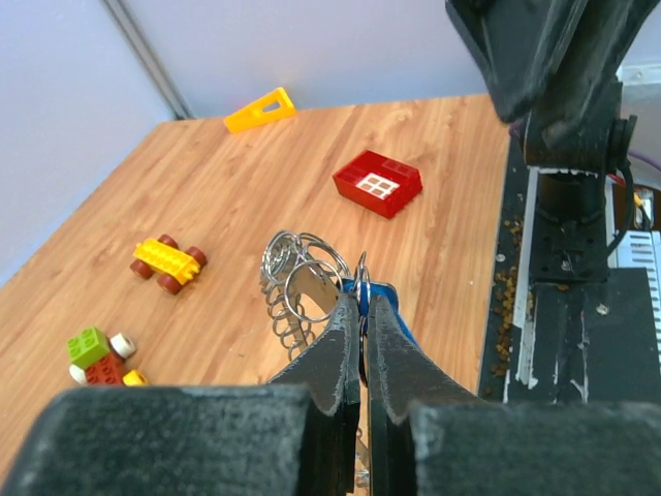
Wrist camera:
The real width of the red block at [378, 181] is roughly 7.1 centimeters.
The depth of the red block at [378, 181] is 56.6 centimeters.
